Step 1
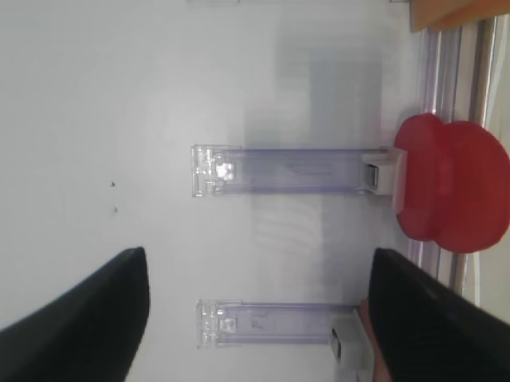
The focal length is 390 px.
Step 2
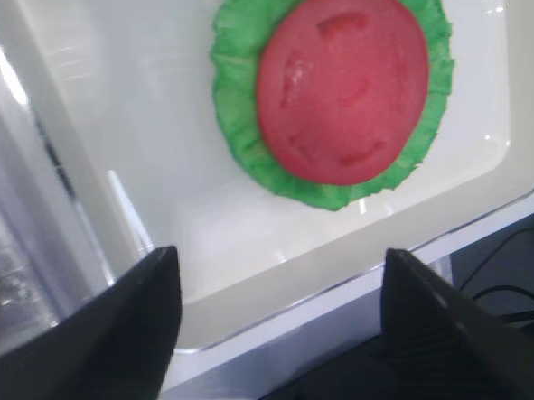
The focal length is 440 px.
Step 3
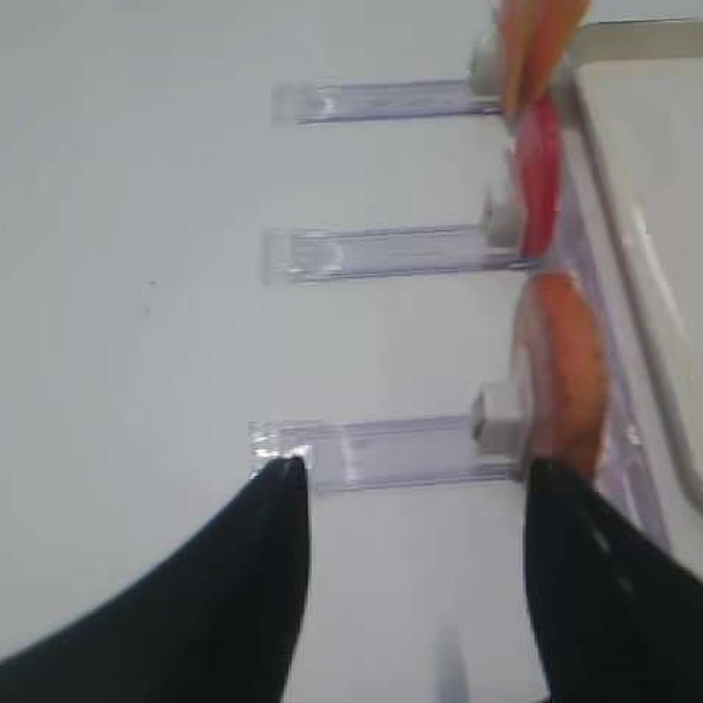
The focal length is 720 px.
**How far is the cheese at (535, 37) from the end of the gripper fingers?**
37.6cm

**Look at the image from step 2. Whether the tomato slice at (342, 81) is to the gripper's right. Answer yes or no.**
yes

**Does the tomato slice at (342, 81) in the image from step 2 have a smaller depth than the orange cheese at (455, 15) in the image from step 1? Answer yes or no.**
yes

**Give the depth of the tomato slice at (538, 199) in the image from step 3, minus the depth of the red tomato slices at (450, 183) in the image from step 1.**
14.4cm

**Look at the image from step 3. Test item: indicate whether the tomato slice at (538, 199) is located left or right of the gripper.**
right

